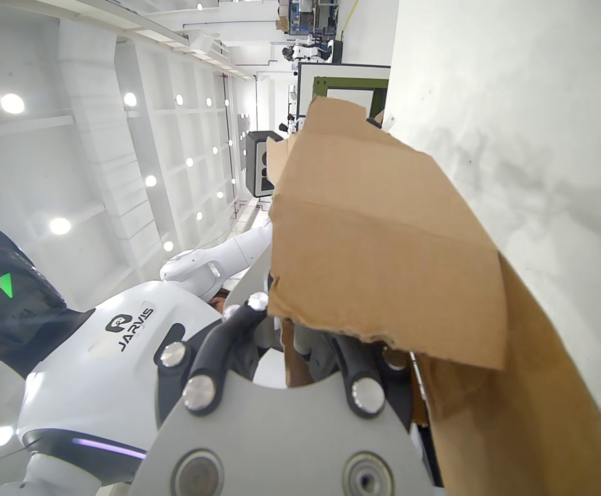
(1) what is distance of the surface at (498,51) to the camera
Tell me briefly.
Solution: Maybe 0.2 m.
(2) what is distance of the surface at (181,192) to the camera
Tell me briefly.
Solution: Maybe 5.9 m.
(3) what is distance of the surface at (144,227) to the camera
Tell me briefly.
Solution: Maybe 4.8 m.
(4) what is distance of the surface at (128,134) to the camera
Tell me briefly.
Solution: Maybe 4.4 m.
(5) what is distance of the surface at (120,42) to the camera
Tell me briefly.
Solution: Maybe 4.0 m.
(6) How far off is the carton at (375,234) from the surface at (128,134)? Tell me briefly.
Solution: Somewhere around 5.9 m.
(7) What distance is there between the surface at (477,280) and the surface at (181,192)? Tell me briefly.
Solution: Somewhere around 6.7 m.
